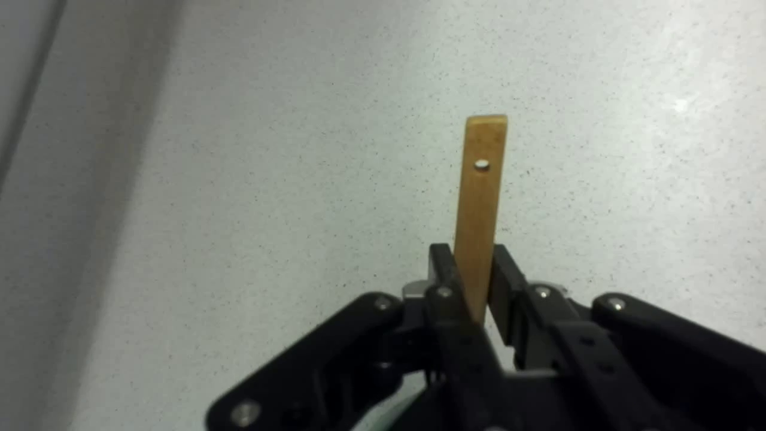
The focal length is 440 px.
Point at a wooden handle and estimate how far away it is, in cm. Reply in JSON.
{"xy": [482, 147], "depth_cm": 14.0}
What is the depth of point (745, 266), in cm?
28.8
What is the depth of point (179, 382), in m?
0.41
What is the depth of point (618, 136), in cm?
33.7
